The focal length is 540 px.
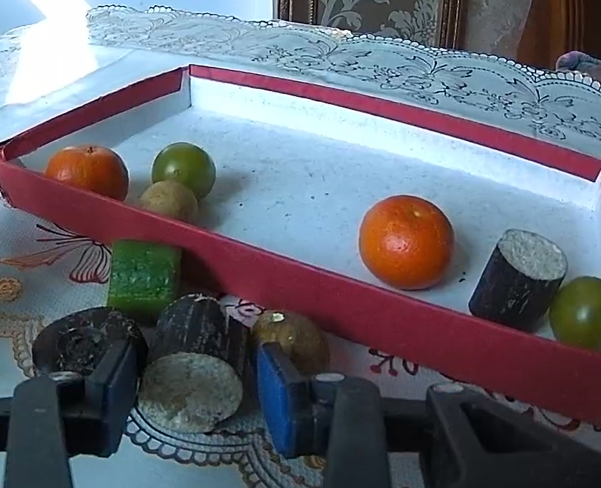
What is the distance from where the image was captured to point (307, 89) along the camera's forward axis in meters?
0.37

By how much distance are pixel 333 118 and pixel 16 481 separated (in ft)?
1.11

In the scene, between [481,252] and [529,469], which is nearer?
[529,469]

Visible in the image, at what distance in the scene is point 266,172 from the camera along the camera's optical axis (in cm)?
32.7

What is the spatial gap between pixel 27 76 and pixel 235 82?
0.24 meters

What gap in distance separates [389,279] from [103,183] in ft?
0.47

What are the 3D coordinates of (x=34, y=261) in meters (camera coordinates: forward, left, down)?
(0.236, 0.125, 0.009)

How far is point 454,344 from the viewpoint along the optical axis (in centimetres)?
18.8

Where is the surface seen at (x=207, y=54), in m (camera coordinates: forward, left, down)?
(0.552, 0.096, -0.203)

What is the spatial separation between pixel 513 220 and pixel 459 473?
0.26 m

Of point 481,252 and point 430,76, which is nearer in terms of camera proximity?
point 481,252

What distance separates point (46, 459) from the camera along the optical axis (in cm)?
6.4

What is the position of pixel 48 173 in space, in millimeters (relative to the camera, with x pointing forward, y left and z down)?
(251, 126, -35)

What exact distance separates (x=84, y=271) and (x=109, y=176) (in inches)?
1.95

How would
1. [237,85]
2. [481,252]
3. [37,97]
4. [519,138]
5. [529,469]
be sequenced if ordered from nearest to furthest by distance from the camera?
1. [529,469]
2. [481,252]
3. [519,138]
4. [237,85]
5. [37,97]

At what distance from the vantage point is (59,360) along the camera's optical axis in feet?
0.51

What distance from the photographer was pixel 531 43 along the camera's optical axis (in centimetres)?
114.2

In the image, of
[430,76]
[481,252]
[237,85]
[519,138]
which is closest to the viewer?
[481,252]

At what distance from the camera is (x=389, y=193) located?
0.31 meters

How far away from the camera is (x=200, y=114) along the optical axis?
39.3 centimetres

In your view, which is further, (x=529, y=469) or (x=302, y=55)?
(x=302, y=55)

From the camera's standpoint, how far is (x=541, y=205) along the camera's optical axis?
31.5 centimetres

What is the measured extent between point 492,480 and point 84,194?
211 mm
